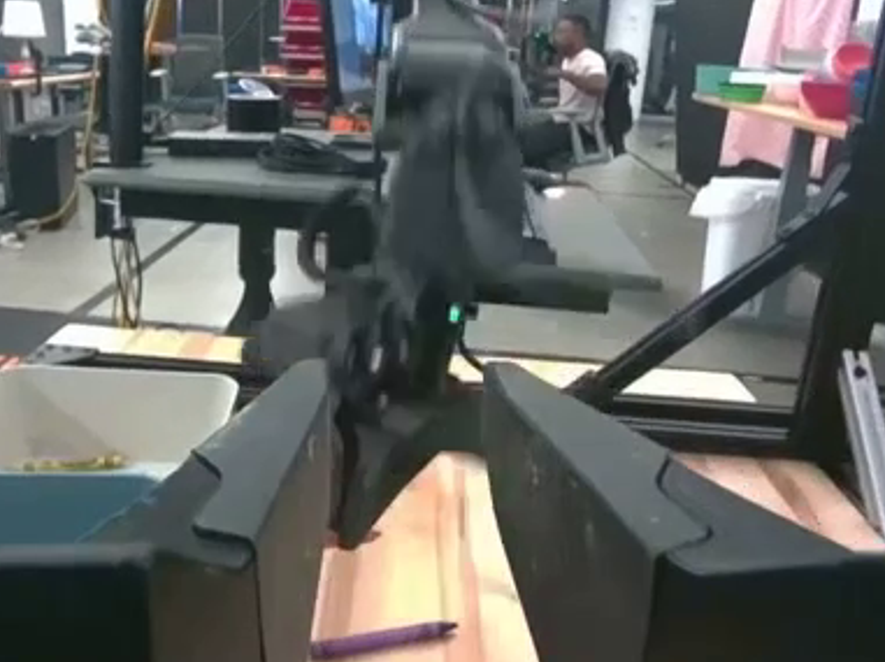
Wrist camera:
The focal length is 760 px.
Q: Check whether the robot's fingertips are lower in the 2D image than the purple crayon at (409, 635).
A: no
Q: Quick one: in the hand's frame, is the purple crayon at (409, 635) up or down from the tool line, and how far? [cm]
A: down 30.7 centimetres
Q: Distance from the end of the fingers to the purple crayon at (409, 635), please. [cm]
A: 39.6 centimetres
